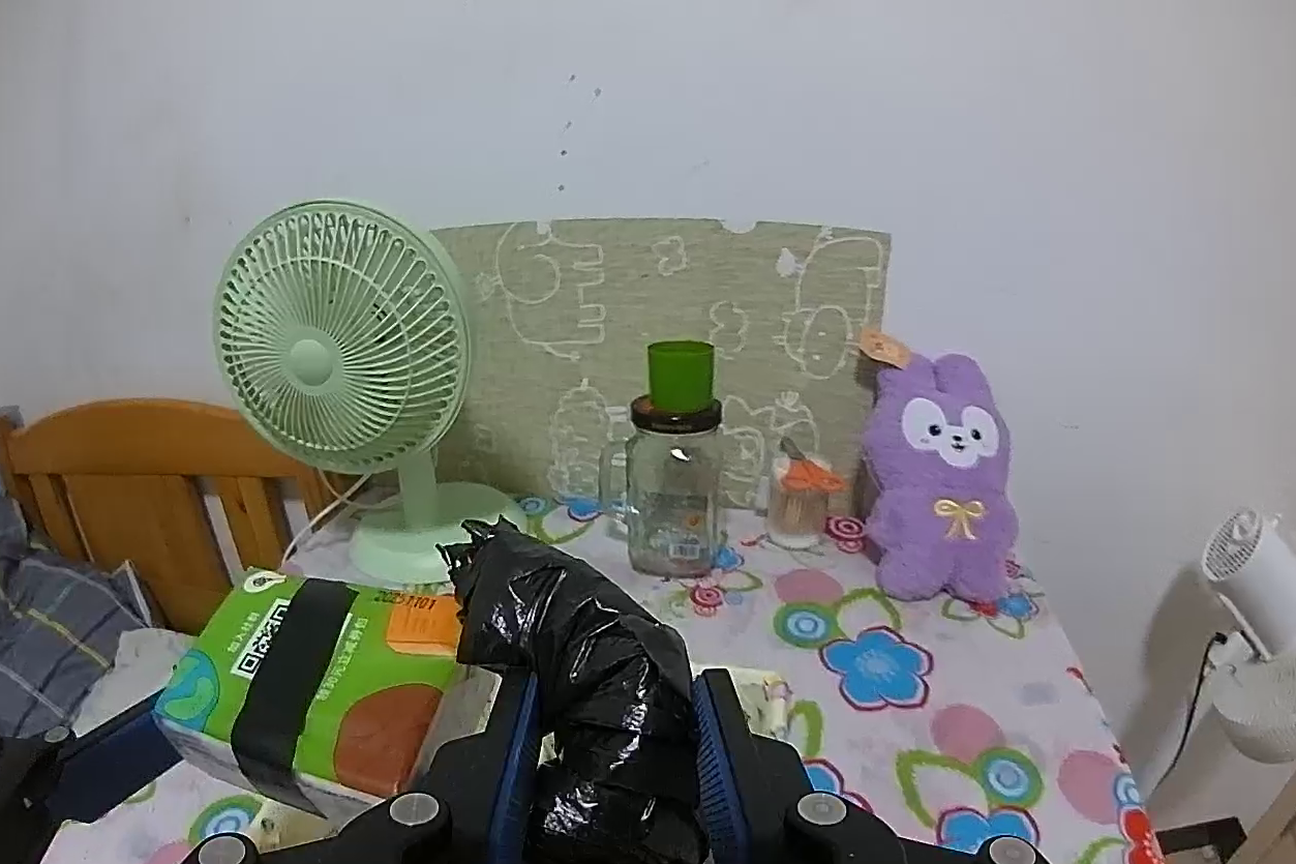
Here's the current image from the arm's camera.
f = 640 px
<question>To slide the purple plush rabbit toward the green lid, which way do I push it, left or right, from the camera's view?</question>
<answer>left</answer>
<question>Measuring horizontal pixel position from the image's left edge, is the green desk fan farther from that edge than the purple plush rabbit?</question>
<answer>no</answer>
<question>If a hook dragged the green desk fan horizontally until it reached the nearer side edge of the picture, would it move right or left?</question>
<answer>left</answer>
